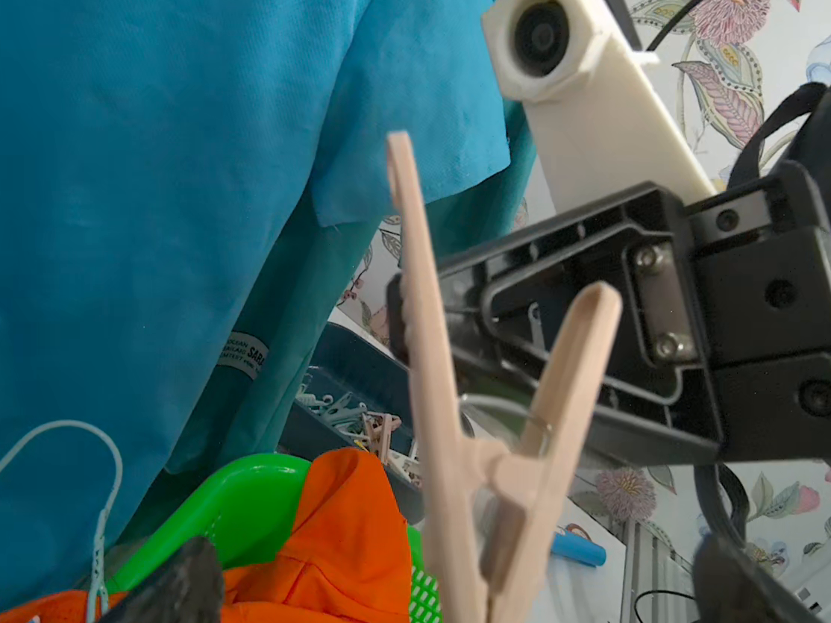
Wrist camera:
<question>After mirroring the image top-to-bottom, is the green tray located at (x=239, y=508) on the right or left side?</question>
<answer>left</answer>
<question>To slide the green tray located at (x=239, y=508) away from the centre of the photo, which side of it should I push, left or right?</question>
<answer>right</answer>
